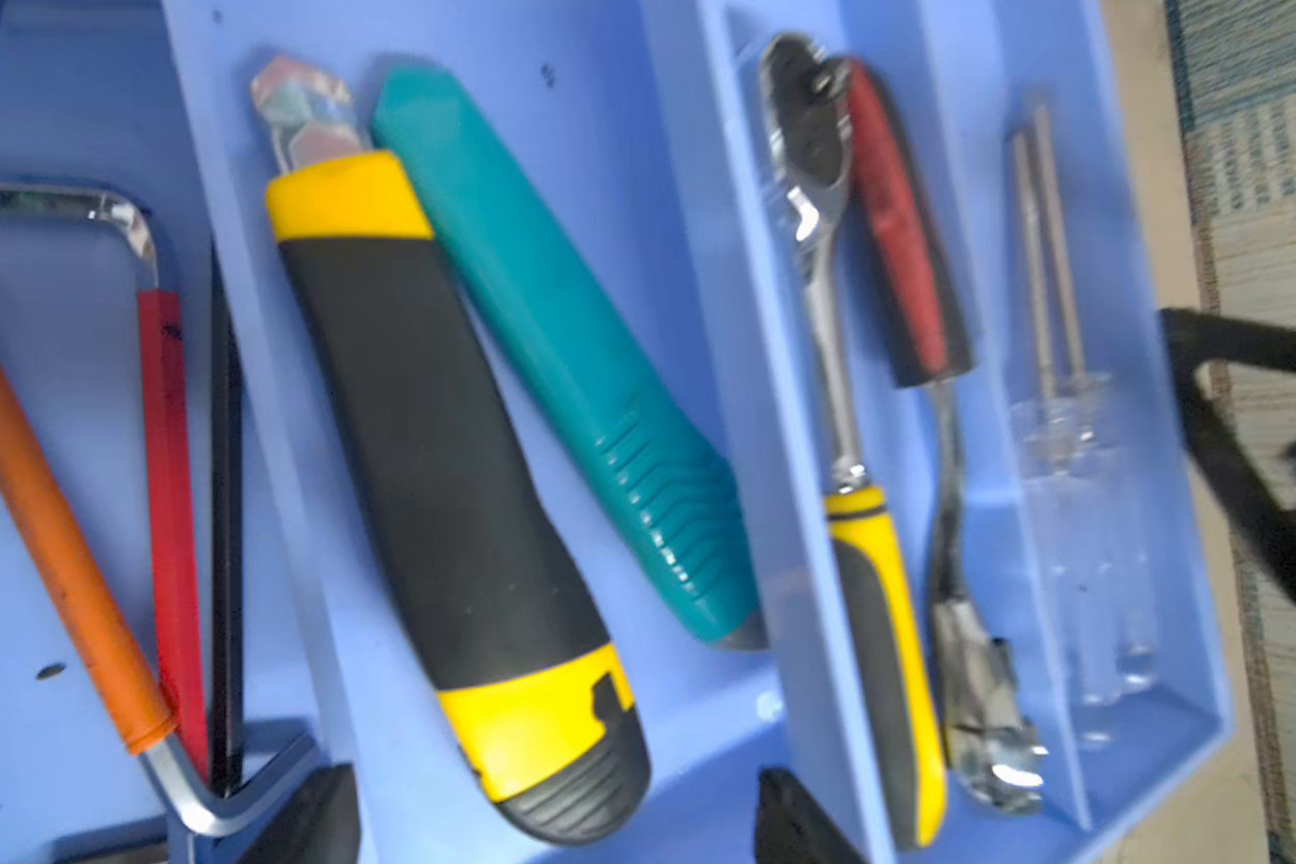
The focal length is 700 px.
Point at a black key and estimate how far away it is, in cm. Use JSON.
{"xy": [225, 512], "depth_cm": 20.0}
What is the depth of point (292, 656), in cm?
20.8
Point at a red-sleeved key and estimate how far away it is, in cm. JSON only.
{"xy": [164, 501], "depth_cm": 19.4}
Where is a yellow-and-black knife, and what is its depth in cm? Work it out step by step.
Pixel: (456, 501)
Opposite edges: (263, 68), (596, 838)
Size in the image = √((596 − 263)² + (838 − 68)²) = 839 px
Physical size ≈ 15.6 cm
Depth = focal length × physical size / size in the image = 700 × 15.6 / 839 = 13.0 cm
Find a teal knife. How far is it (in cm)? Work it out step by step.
Pixel: (563, 351)
Opposite edges: (392, 73), (757, 627)
Size in the image = √((757 − 392)² + (627 − 73)²) = 663 px
Physical size ≈ 13.7 cm
Depth = focal length × physical size / size in the image = 700 × 13.7 / 663 = 14.5 cm
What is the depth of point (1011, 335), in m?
0.185
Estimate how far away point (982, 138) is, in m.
0.187
